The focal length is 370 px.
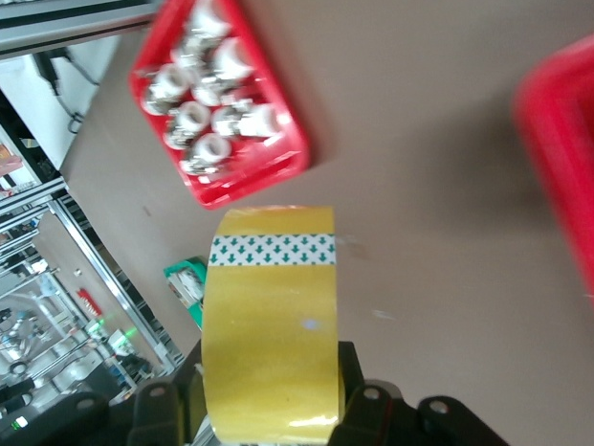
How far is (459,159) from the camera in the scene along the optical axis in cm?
34.8

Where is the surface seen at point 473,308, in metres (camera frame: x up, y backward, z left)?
(-0.101, -0.428, -0.206)

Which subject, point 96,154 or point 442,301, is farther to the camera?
point 96,154

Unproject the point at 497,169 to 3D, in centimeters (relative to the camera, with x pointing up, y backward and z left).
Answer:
(4.8, -32.9, -18.1)

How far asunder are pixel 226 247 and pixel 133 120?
73.6 centimetres

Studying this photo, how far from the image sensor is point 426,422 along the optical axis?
0.335 feet

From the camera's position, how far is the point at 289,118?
17.12 inches

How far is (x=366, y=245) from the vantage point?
19.48 inches

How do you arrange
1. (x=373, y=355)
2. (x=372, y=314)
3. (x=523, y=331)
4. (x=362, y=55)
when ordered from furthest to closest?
(x=373, y=355) > (x=372, y=314) > (x=523, y=331) > (x=362, y=55)

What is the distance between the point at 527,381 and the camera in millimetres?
428

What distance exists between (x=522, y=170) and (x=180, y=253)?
86.1 cm

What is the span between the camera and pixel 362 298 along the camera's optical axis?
0.562 meters

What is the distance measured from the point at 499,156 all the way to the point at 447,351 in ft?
0.960

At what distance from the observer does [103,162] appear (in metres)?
1.037

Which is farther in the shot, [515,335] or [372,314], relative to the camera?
[372,314]

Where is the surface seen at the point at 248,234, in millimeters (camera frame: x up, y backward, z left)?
(-5, -149, 20)

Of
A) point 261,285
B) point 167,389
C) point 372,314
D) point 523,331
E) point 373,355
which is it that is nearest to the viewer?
point 167,389

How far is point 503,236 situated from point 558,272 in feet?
0.183

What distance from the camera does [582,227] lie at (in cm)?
27.8

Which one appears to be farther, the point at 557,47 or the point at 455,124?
the point at 455,124

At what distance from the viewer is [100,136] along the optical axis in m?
0.952

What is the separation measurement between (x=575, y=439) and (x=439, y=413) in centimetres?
47.8

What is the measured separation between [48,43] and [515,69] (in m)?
0.538
